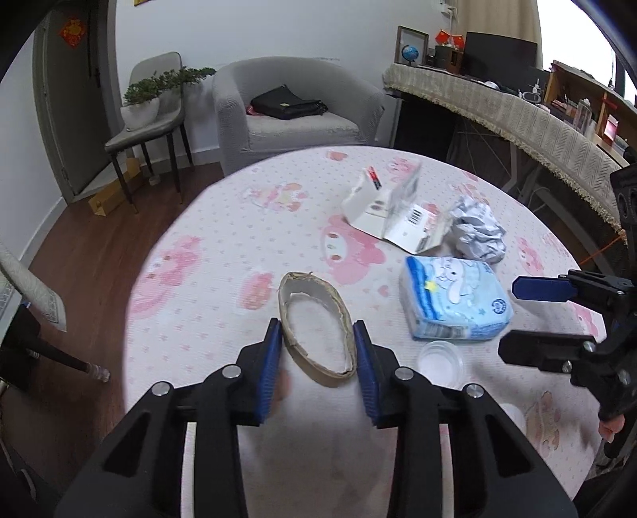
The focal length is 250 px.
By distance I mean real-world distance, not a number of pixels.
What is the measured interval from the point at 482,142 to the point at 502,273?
1.47 m

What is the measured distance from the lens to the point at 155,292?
14.4cm

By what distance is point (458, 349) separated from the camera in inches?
4.99

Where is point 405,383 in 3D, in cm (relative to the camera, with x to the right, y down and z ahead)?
(3.0, 4.0, 7.1)

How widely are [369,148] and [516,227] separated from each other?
9.31 inches

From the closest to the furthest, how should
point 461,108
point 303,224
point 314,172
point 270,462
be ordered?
point 270,462 < point 303,224 < point 314,172 < point 461,108

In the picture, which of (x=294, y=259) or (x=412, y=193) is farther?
(x=412, y=193)

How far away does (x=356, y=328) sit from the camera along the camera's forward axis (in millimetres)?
113

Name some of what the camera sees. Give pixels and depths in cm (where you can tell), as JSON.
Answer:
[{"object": "pink cartoon cloth", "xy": [223, 254], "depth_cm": 17.1}, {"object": "tissue pack", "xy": [453, 303], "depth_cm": 13.4}, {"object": "desk", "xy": [517, 107]}, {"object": "grey armchair", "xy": [302, 133], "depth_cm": 87.0}, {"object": "squashed cardboard tape ring", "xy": [314, 314]}, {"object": "plant", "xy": [147, 115], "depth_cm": 82.8}]

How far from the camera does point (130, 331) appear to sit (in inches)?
4.77

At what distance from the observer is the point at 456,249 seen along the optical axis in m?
0.19

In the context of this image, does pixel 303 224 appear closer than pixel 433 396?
No

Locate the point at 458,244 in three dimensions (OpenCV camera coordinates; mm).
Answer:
(111, -16, 167)

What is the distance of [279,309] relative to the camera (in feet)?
0.47

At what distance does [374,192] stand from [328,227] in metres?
0.07

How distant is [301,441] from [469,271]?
0.15 meters

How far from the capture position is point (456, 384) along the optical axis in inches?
4.39

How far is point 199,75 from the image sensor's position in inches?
34.29
